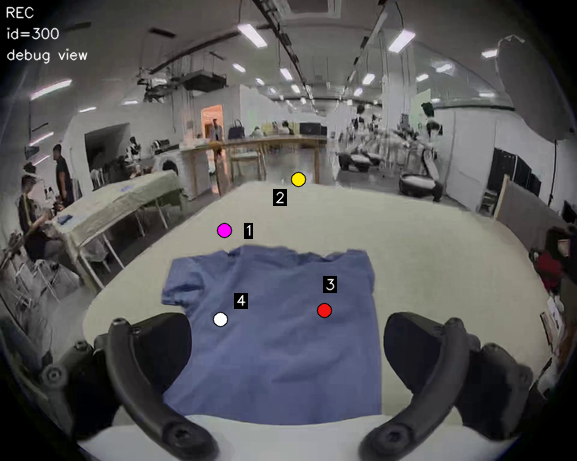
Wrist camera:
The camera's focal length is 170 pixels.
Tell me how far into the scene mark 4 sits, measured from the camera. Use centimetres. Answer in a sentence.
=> That's 27.5 cm.
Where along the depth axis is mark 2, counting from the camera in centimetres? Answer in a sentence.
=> I'd estimate 294.3 cm.
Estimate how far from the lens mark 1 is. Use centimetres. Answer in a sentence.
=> The camera is 56.2 cm from mark 1.
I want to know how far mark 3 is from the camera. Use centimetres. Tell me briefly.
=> About 29.0 cm.
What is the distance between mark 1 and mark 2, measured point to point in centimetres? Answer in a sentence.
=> That's roughly 258.5 cm.
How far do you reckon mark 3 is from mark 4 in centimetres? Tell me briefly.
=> Close to 19.4 cm.
